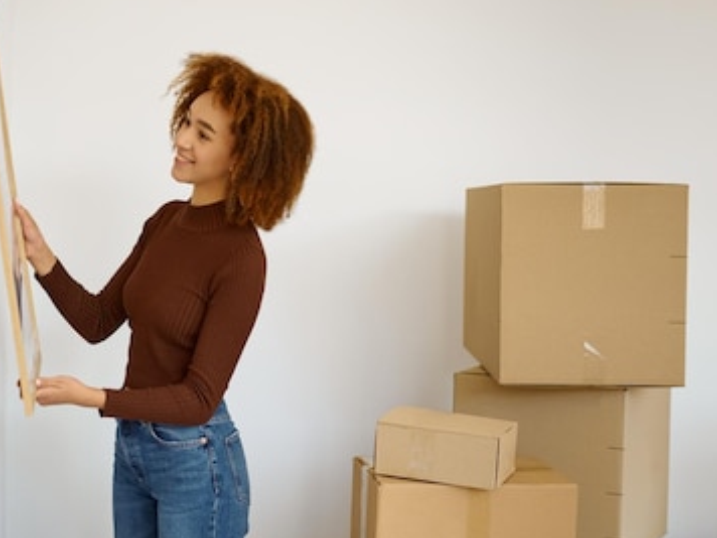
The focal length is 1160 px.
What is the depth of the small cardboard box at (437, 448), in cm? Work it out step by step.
Edge pixels: (375, 437), (516, 458)
Physical span: about 26.1 cm
Apparent span = sqrt((516 - 375)^2 + (458 - 437)^2) = 143 px
Distance = focal length * physical span / apparent span = 1160 * 26.1 / 143 = 211.7 cm
